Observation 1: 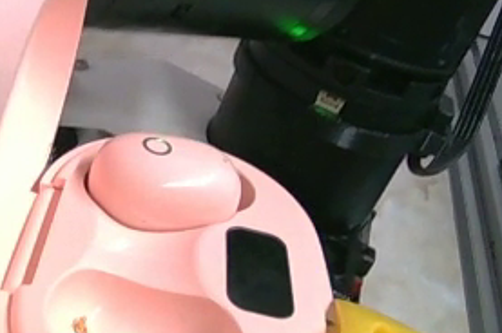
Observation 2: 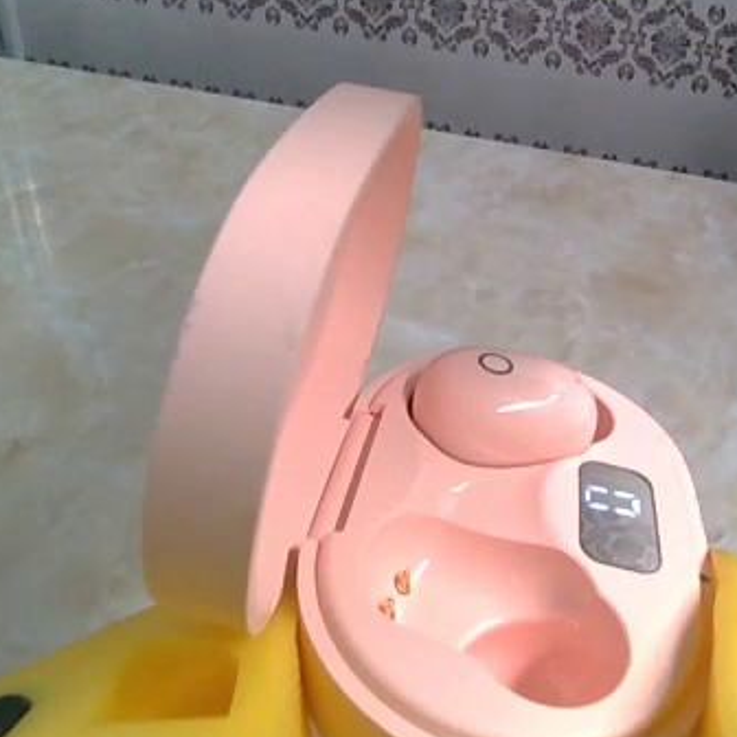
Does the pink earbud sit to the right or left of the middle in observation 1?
left

